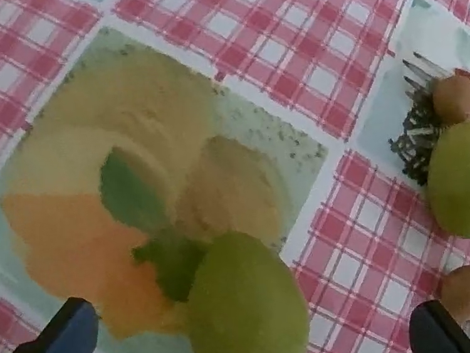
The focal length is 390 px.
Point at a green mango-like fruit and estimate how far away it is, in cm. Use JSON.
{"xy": [249, 320], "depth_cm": 10.8}
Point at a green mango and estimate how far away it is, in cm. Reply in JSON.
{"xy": [469, 187], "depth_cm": 13.7}
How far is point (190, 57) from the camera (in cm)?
15.7
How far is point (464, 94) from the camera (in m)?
0.161
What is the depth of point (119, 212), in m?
0.137
